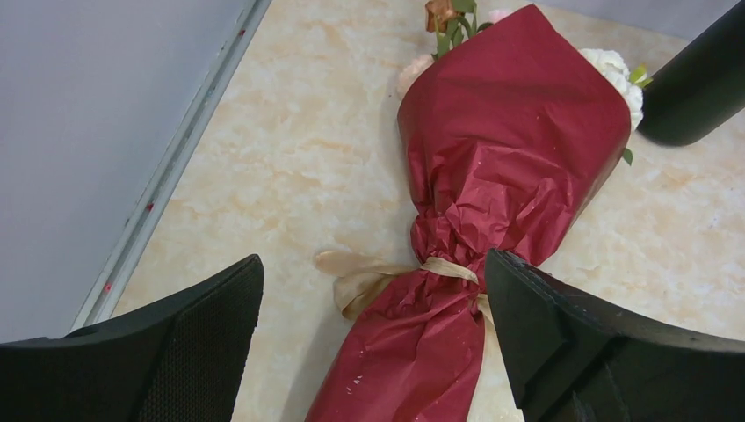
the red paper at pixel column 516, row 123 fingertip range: 25.7 cm
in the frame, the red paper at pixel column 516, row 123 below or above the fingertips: above
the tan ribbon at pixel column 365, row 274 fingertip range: 24.2 cm
